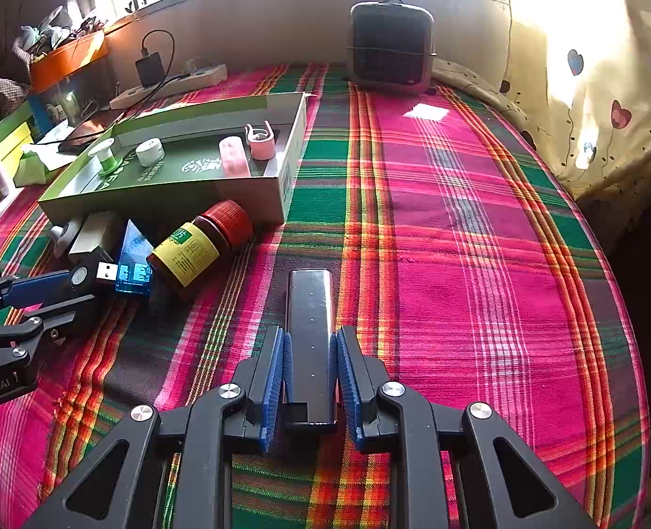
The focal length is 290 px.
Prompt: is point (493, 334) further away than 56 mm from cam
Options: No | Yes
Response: Yes

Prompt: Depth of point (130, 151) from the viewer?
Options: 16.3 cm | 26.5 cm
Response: 26.5 cm

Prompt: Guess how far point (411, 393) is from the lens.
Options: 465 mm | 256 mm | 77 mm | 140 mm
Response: 77 mm

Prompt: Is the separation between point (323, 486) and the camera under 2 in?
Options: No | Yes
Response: No

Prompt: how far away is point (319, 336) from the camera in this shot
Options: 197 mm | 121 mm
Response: 121 mm

